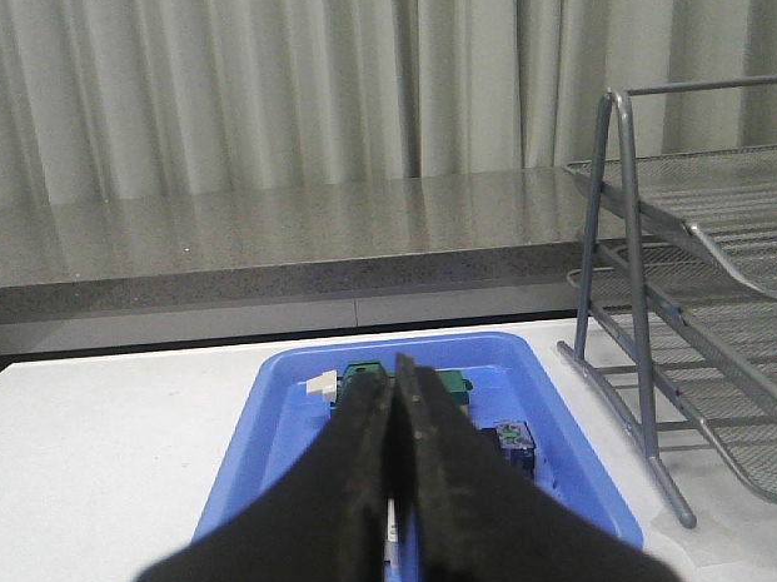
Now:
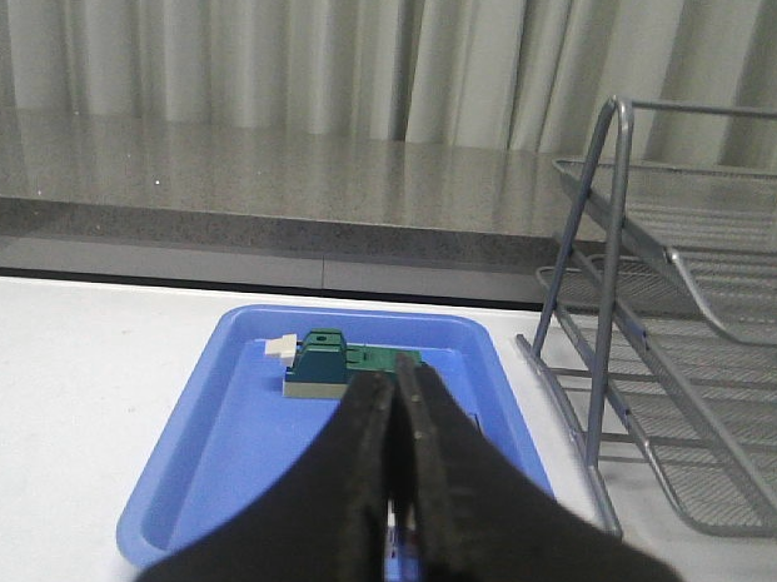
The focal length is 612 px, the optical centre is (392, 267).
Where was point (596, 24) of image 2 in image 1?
[589, 34]
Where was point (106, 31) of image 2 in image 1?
[126, 121]
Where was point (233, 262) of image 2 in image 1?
[268, 313]
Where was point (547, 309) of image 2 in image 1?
[582, 309]
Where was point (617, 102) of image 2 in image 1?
[612, 93]
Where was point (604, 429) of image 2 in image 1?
[660, 418]
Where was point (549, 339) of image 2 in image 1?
[592, 342]
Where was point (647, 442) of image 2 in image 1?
[704, 421]
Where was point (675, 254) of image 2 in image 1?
[694, 225]
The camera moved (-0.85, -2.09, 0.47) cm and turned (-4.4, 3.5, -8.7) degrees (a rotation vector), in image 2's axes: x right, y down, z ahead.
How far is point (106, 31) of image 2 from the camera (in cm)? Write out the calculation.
Same point in image 1: (126, 121)
Lens distortion: small
With the camera's turn undone = (126, 121) rotated by (4.4, -3.5, 8.7) degrees = (104, 22)
Shift in y = 22 − 31 = -9 px, too small to triangulate
Depth ≈ 115.1 cm
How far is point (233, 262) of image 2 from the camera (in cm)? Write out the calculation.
Same point in image 1: (268, 313)
Lens distortion: small
With the camera's turn undone = (268, 313) rotated by (4.4, -3.5, 8.7) degrees = (227, 244)
Shift in y = 244 − 262 = -18 px
Pixels from centre = 244 − 267 = -23 px
Depth = (focal length × move down − pixels from centre × move ahead) / shift = (612 × (-2.09) − (-23) × 0.47) / (-18) = (-1279.08 − (-10.81)) / (-18) = -1268.27 / (-18) = 70.5 cm
